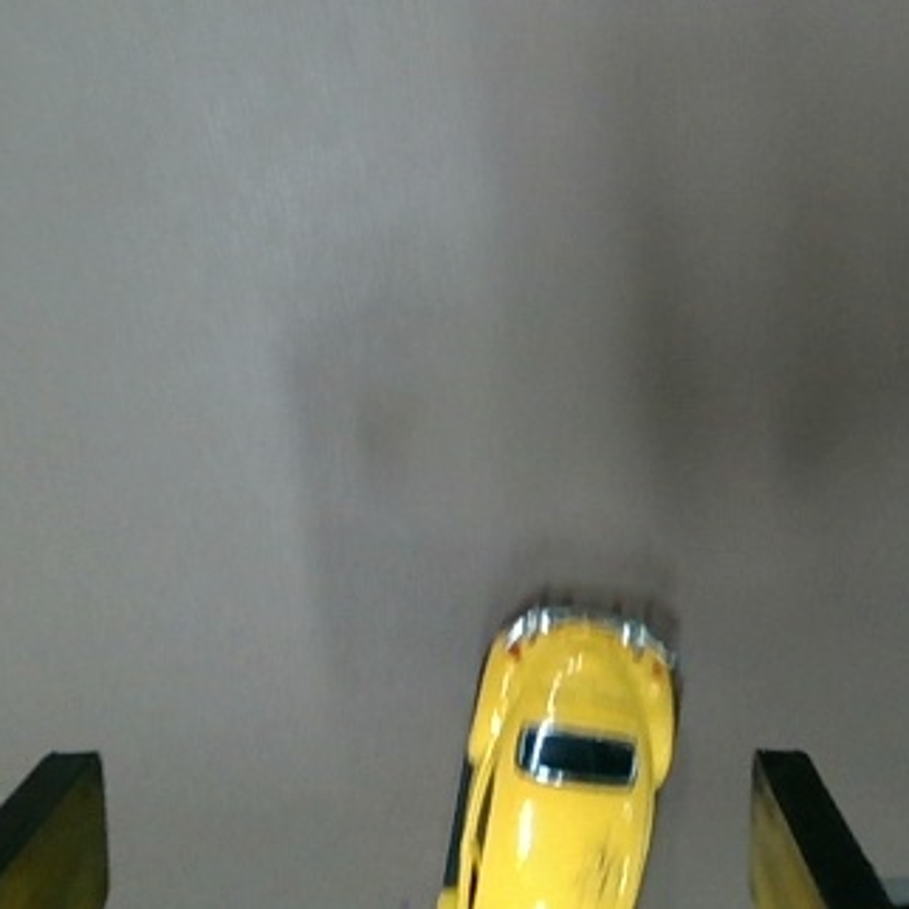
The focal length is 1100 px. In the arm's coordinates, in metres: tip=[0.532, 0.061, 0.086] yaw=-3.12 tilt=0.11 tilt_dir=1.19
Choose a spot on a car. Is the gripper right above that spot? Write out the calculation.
Car: pixel (577, 712)
Spot straight below the gripper: (472, 556)
Error right in the picture ≈ 0.023 m
Error up in the picture ≈ -0.028 m
Picture right, in the arm's axes = (cos(yaw), sin(yaw)) = (cos(-3.12), sin(-3.12)) = (-1.000, -0.022)
Picture up, in the arm's axes = (-sin(yaw), cos(yaw)) = (0.022, -1.000)
Move = error right · picture right + error up · picture up = 0.023 · (-1.000, -0.022) + (-0.028) · (0.022, -1.000) = (-0.024, 0.027) m
Target = tip + move = (0.532, 0.061) + (-0.024, 0.027) = (0.508, 0.088) m
Distance to move = √((-0.024)² + 0.027²) = 0.036 m
Lined up (within 0.02 m)? 0.036 ≥ 0.02, so no
